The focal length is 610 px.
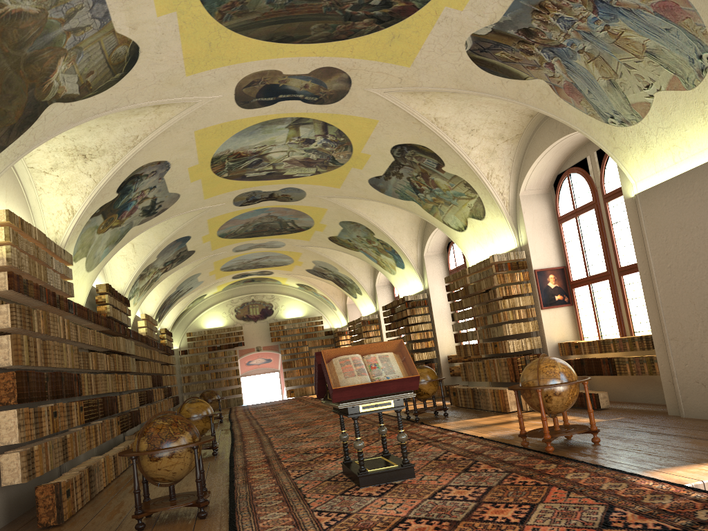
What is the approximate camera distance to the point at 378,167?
1721 cm

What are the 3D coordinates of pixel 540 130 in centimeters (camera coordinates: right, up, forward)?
(429, 340, 1412)

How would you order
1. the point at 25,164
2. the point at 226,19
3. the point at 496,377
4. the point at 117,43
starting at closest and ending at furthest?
the point at 117,43
the point at 226,19
the point at 25,164
the point at 496,377

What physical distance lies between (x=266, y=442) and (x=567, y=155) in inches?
403

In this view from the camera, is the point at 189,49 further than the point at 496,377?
No

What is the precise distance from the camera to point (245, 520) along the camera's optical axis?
748cm

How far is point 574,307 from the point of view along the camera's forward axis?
49.3 ft

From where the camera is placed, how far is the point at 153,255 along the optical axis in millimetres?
20923

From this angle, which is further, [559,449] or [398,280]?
[398,280]

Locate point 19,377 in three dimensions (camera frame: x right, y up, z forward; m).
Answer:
(-4.93, -1.47, 9.04)

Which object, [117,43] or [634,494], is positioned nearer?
[634,494]

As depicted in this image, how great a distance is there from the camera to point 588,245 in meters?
14.3

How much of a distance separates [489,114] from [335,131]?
375cm

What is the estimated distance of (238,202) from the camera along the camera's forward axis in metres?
20.2

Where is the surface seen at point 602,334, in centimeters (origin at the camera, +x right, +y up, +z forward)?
(574, -131, 1416)

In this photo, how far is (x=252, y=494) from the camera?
9053 millimetres

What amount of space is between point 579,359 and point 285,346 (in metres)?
26.1

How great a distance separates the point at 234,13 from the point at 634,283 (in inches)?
372

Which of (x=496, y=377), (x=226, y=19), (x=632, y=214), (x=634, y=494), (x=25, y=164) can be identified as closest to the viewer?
(x=634, y=494)

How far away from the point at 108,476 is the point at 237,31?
8.87 m

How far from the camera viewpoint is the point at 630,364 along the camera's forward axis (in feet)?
40.3

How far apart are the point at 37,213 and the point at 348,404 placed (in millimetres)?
8603

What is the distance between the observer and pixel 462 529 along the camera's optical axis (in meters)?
5.87
